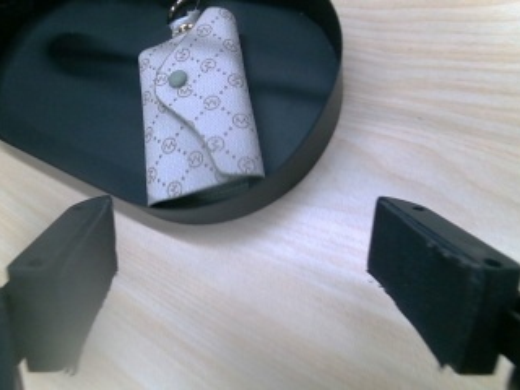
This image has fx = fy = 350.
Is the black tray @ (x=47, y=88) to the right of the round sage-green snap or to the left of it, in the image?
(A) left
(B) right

A

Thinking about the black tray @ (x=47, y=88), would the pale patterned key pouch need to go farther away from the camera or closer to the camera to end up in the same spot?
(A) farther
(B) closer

A

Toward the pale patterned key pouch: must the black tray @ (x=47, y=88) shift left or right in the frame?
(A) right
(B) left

A

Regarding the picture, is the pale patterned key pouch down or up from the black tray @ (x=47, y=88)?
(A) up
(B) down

B

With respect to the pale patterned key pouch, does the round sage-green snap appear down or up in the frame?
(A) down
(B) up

B

